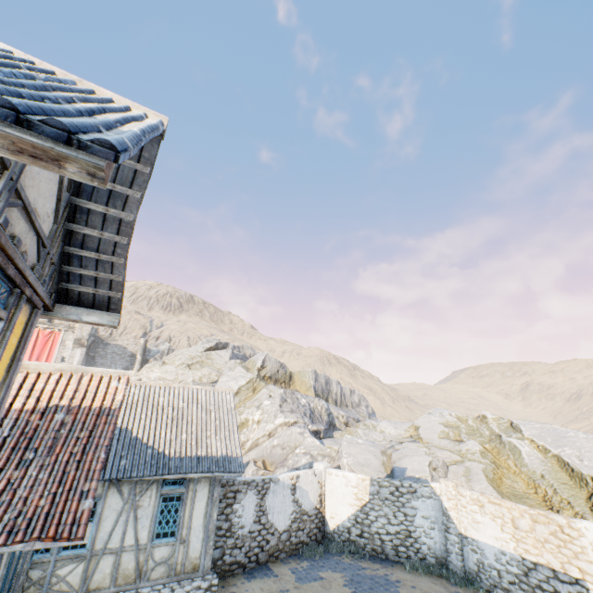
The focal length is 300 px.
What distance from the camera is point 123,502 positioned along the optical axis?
30.8 feet

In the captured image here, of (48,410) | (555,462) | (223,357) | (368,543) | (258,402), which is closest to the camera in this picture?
(48,410)

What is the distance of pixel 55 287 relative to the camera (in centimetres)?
528

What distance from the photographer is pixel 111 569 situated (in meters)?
8.80

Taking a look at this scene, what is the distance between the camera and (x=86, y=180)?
2.02 meters

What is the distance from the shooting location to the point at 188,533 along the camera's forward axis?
9.91 metres

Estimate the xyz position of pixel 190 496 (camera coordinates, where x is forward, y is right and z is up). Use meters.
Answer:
(10.27, -3.68, -6.92)

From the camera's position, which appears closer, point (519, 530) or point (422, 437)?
point (519, 530)

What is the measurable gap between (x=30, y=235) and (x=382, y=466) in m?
18.0

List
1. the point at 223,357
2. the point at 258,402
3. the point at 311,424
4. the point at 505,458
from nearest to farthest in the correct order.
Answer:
the point at 505,458
the point at 311,424
the point at 258,402
the point at 223,357

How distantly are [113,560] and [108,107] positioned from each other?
39.1ft

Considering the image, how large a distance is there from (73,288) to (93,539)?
826cm

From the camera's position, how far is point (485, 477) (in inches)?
571

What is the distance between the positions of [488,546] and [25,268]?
51.6 ft

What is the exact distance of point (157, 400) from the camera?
11922 millimetres

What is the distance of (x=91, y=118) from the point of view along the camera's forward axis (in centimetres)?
289

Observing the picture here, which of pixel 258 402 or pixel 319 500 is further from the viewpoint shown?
pixel 258 402

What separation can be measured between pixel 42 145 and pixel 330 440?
2730 cm

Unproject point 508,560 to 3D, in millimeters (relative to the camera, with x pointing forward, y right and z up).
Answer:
(10211, 7291, -9078)

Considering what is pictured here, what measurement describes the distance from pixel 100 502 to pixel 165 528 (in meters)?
2.21

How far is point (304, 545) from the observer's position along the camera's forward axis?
12.9 m

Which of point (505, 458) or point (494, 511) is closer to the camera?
point (494, 511)

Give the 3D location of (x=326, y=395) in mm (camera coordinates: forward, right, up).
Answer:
(36938, 3751, -12293)
